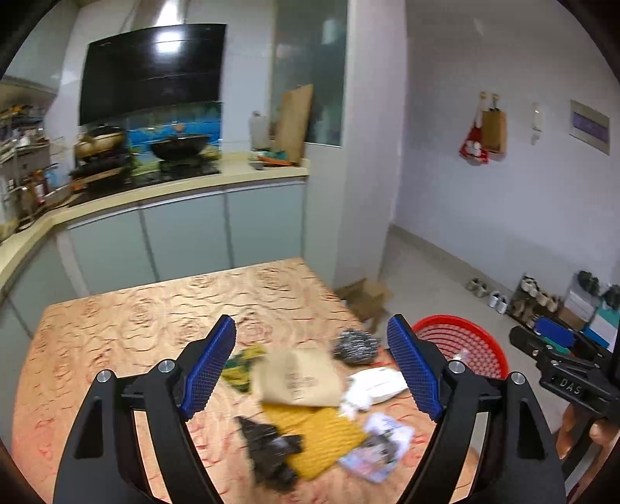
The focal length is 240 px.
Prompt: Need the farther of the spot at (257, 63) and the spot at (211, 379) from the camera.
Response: The spot at (257, 63)

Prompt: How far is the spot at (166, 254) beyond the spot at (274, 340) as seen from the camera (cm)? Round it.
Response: 55 cm

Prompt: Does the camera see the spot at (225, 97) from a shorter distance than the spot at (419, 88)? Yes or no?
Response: Yes

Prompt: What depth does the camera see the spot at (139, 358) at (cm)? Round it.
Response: 26 cm

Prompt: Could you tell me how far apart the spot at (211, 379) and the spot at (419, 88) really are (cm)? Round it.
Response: 251 cm

